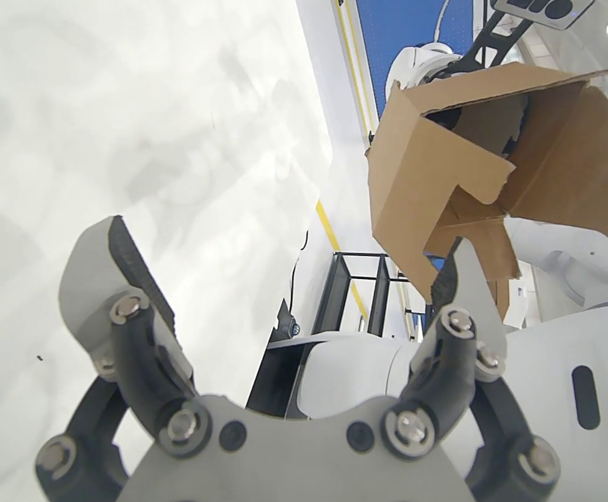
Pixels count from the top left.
### Need depth of pixel (x=174, y=220) from the camera. [inches]
11.3 in.

### Need depth of pixel (x=525, y=224) from the camera. [inches]
20.4 in.

### Need depth of pixel (x=335, y=187) from the camera. [inches]
98.4 in.

### Need depth of pixel (x=358, y=12) from the camera. [inches]
96.5 in.

